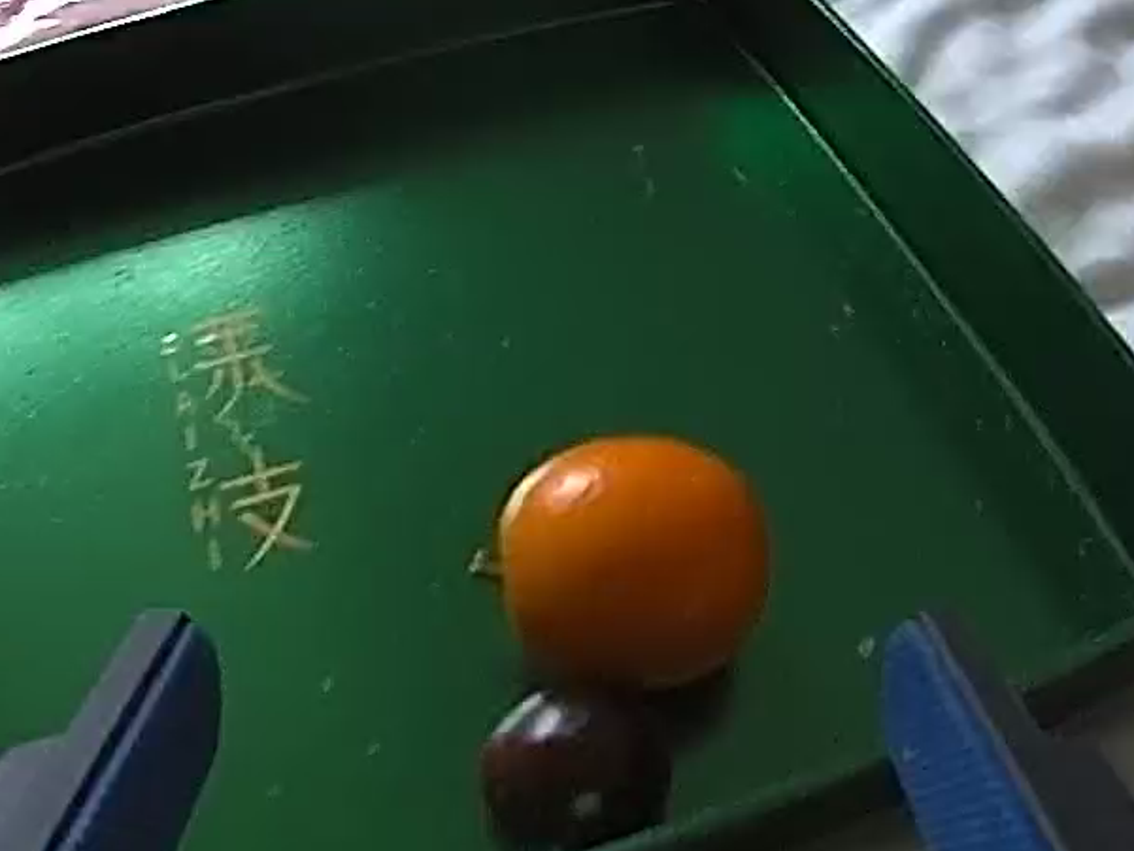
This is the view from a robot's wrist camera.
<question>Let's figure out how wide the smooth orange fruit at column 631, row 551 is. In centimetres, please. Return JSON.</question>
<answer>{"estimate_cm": 4.0}</answer>
